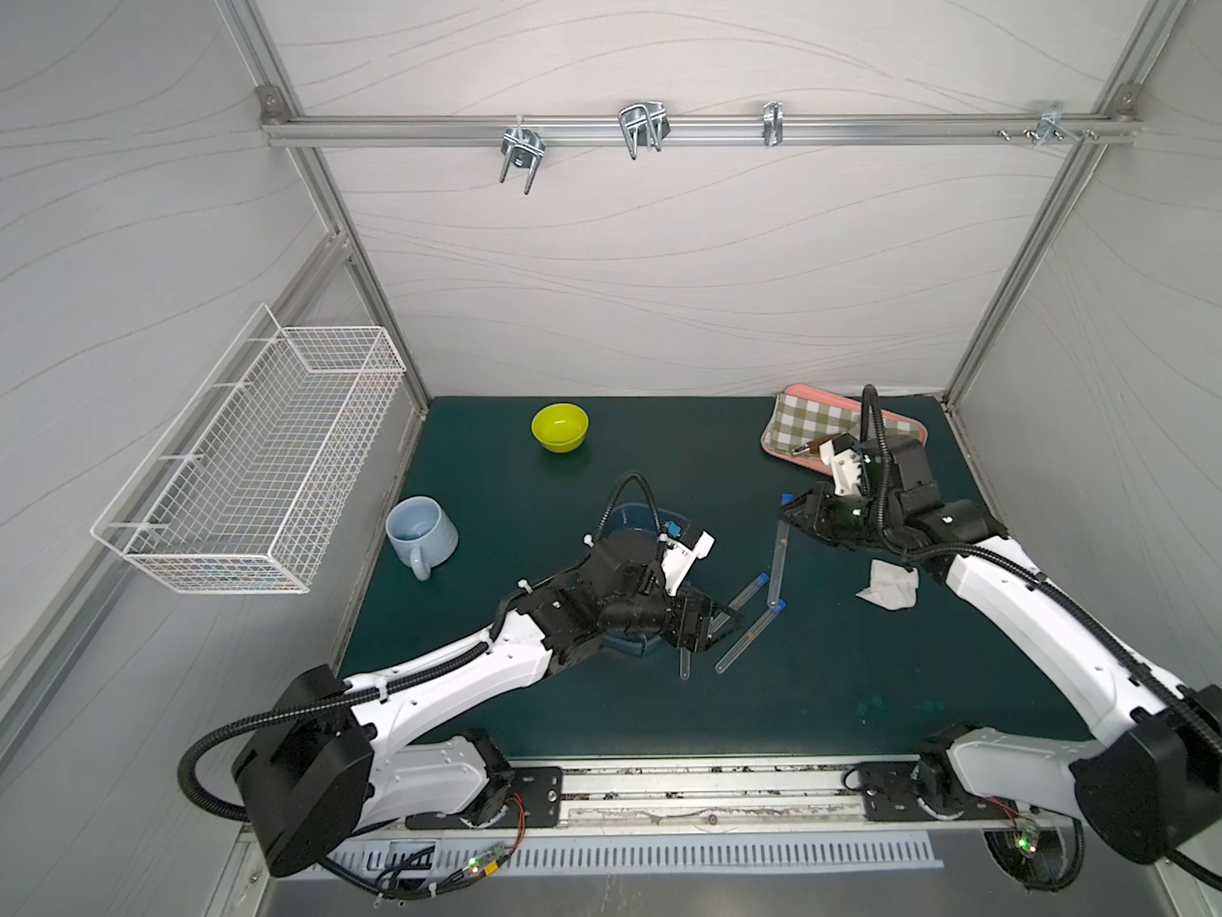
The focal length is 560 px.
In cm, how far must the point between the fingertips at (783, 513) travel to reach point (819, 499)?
11.2
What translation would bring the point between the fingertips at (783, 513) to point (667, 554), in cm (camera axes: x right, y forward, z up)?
-16.5, -10.2, -3.9
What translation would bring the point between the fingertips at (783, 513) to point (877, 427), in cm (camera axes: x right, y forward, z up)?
6.3, -19.2, 11.6
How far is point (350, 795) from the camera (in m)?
0.409
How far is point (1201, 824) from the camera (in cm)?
42.0
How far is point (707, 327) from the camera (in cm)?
115.4
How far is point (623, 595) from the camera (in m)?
0.625
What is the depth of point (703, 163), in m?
0.880
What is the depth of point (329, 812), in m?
0.401
